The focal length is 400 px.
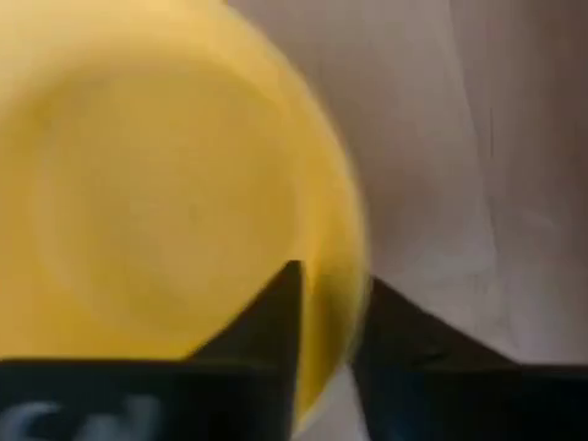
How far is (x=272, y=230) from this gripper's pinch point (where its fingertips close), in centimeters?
2.9

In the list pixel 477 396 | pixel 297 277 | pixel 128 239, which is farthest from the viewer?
pixel 128 239

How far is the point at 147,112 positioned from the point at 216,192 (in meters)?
0.033

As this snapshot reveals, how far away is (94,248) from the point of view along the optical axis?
0.136m

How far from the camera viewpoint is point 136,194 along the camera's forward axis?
131 millimetres

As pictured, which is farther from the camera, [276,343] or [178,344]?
[178,344]

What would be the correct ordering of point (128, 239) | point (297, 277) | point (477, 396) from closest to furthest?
1. point (477, 396)
2. point (297, 277)
3. point (128, 239)

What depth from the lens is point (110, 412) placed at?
3.6 cm

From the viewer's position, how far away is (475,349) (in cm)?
6.3

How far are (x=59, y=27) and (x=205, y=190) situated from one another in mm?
63

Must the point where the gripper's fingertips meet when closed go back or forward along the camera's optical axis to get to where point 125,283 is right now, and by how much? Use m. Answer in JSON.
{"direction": "forward", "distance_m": 0.028}

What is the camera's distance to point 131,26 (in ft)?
0.380

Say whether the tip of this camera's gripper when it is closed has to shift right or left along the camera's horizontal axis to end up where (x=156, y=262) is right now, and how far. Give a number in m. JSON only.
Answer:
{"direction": "left", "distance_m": 0.055}

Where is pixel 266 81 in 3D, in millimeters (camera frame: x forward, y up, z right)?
(120, 42, -8)

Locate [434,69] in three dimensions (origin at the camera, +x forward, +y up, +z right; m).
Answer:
(0.140, 0.053, 0.049)

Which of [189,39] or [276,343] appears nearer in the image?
[276,343]

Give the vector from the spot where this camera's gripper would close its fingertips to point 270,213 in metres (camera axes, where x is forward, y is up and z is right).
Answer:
(0.019, 0.021, -0.016)

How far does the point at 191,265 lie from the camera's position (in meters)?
0.134

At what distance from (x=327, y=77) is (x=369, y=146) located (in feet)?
0.094

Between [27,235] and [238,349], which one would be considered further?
[27,235]

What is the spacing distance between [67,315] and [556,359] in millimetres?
180

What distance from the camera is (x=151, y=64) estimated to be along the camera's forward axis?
0.122m

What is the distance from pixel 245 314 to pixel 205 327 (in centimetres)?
6.9

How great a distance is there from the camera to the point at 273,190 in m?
0.127

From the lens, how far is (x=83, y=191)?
0.133 metres

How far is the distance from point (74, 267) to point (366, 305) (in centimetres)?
10.7

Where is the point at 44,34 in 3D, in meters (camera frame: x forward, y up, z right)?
(0.114, 0.054, -0.073)
